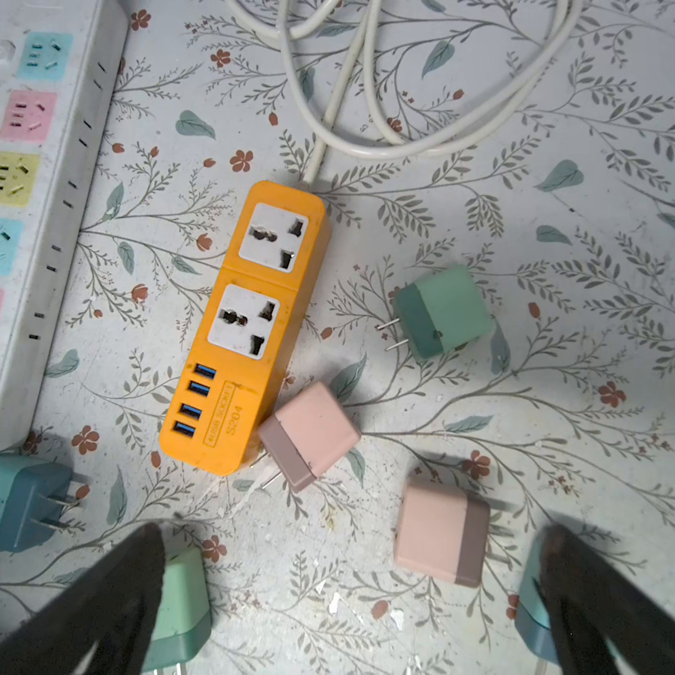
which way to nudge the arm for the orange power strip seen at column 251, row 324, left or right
left
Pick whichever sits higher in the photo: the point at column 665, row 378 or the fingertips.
the point at column 665, row 378
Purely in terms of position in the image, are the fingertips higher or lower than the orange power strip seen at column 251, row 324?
lower
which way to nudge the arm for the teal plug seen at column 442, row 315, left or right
right
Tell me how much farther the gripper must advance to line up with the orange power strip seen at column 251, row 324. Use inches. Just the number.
5.2
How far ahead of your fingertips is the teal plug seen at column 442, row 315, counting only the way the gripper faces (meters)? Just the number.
0.135
